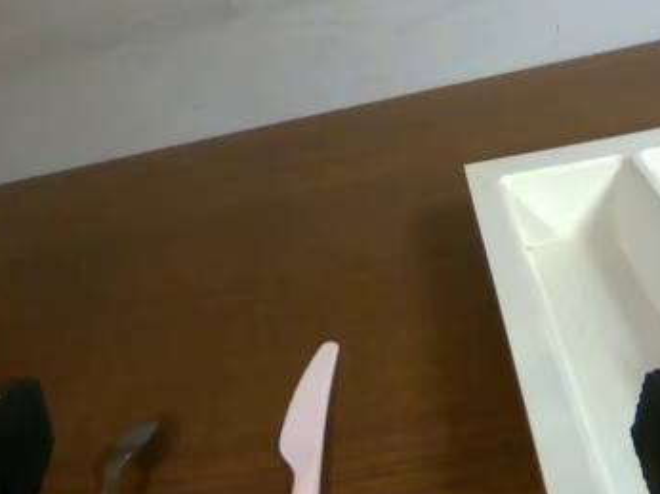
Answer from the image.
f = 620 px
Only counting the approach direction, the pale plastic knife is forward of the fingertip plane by 13.7 cm.
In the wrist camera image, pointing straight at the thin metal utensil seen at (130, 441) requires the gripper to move down.
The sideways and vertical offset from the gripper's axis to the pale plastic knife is 2.2 cm left and 16.4 cm down.
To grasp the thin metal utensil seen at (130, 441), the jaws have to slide left.
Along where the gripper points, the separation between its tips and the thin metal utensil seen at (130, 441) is 15.0 cm.
